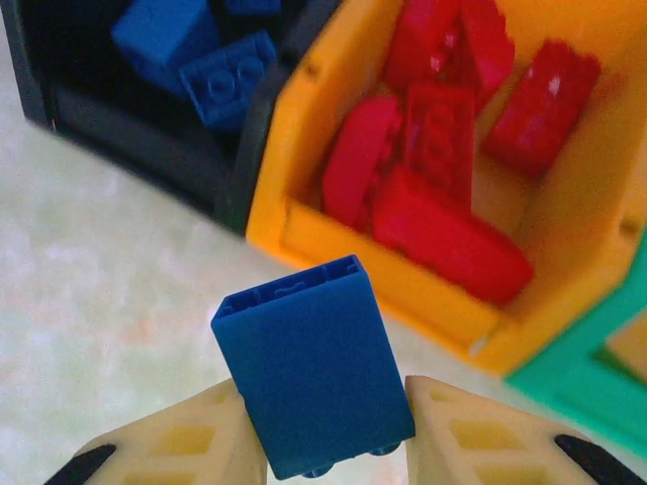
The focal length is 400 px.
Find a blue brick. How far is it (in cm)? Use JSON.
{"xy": [301, 338], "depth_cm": 7.5}
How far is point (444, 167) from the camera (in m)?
0.183
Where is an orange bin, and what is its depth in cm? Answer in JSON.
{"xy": [576, 221], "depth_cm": 14.2}
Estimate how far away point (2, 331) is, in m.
0.191
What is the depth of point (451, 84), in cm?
19.3
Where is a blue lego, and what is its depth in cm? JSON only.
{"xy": [220, 81], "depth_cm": 19.5}
